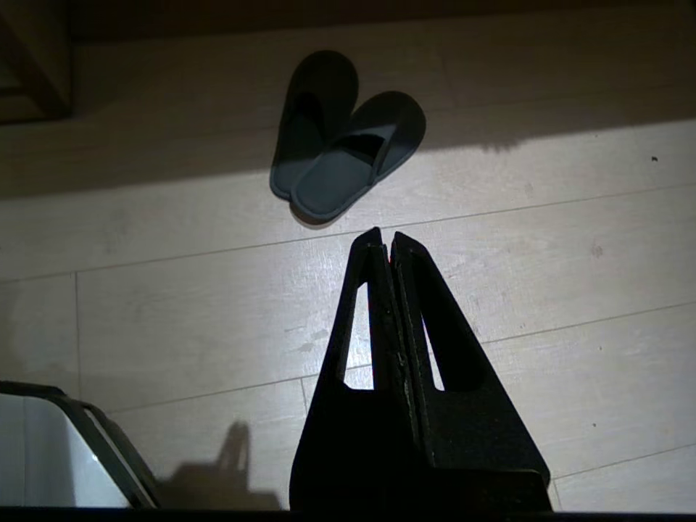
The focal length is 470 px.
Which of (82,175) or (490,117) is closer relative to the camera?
(82,175)

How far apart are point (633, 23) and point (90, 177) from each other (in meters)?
1.002

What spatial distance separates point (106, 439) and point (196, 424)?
8.08 inches

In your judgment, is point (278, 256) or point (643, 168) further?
point (643, 168)

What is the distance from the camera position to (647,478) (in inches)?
25.17

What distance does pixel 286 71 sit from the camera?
2.547 feet

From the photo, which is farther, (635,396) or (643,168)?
(643,168)

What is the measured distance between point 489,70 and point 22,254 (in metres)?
0.788

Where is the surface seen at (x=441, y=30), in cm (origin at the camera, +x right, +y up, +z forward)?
(16.7, 41.2, 83.4)

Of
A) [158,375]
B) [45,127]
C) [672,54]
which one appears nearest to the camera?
[158,375]

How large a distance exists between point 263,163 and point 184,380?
33.5cm

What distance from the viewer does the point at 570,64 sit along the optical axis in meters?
0.843

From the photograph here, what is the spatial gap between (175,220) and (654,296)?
0.739 metres

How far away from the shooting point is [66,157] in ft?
2.277

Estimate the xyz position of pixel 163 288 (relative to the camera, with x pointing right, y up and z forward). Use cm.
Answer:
(-25.5, -3.7, 65.1)

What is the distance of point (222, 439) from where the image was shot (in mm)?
600

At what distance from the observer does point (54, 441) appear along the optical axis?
0.362m

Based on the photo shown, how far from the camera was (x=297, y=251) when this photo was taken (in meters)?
0.686

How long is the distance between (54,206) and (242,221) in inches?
10.44

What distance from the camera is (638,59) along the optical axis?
33.89 inches

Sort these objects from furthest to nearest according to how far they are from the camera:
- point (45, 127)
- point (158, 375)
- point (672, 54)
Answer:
point (672, 54) > point (45, 127) > point (158, 375)

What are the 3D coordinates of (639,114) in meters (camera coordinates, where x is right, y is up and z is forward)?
(0.520, 0.260, 0.824)

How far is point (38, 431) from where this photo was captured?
0.363 meters
